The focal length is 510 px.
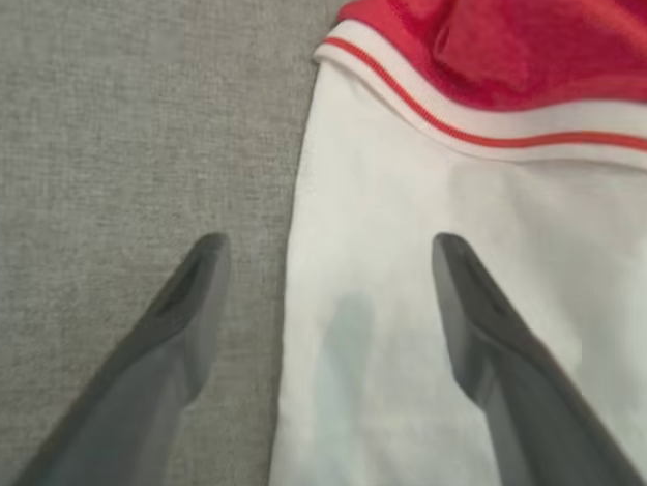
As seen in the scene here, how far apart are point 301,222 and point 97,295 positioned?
55mm

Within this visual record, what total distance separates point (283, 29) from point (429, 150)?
6.0 centimetres

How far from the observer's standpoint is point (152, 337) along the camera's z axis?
0.257 feet

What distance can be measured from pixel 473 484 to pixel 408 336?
0.149ft

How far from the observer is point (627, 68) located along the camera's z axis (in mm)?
125

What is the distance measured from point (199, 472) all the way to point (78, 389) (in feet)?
0.108

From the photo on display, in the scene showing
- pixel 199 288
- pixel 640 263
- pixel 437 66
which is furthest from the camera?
pixel 437 66

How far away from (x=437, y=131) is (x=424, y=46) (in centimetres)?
2.9

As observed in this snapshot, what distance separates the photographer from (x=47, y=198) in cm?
11.5

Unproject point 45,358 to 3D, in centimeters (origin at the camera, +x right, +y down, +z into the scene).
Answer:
(-6.0, 2.5, 10.8)

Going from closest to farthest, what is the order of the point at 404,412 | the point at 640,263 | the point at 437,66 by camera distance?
the point at 640,263
the point at 404,412
the point at 437,66

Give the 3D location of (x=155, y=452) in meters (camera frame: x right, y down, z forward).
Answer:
(-0.024, 0.029, 0.072)

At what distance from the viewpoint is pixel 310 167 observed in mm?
145

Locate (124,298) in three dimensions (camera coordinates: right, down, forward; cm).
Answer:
(-4.6, 1.3, 11.7)

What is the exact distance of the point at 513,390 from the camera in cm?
7.1

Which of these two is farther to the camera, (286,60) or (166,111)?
(286,60)

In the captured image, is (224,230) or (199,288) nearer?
(199,288)

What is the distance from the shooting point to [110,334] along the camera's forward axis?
0.114 m

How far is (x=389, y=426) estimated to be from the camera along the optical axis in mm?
135

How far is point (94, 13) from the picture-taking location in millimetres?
132

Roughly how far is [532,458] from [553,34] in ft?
0.385

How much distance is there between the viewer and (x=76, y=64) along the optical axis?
0.414 ft
